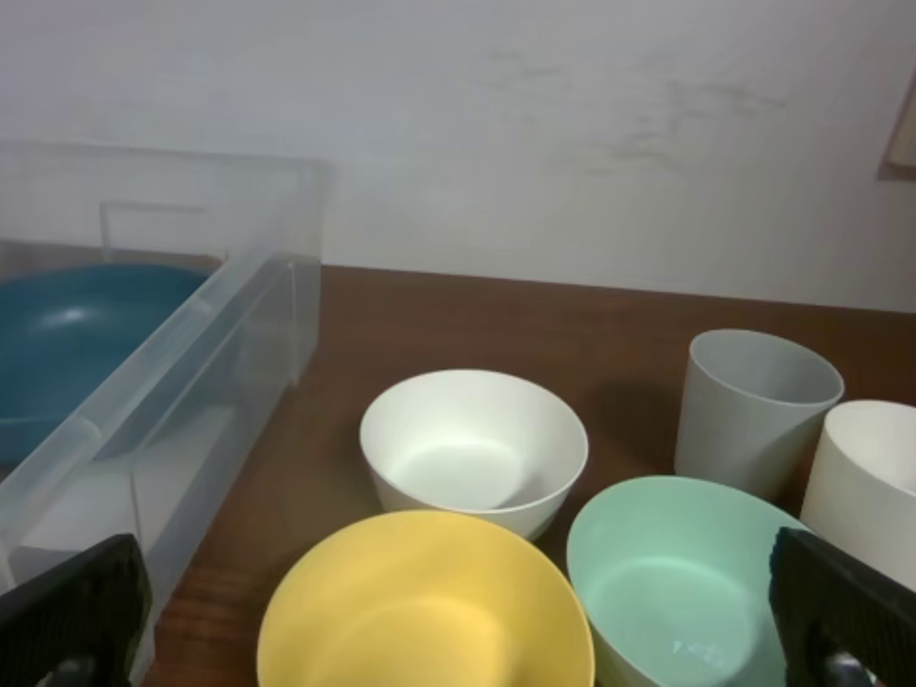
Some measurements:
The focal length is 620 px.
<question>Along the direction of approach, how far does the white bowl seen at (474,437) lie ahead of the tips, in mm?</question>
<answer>around 250 millimetres</answer>
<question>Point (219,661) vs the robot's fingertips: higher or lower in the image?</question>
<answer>lower</answer>
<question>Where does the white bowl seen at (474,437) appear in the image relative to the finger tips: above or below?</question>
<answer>above</answer>
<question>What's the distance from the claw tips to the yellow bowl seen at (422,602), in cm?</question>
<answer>around 20.2 centimetres</answer>
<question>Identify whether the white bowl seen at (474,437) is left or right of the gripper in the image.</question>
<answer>right</answer>
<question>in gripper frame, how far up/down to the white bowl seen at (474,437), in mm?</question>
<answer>141 millimetres down</answer>
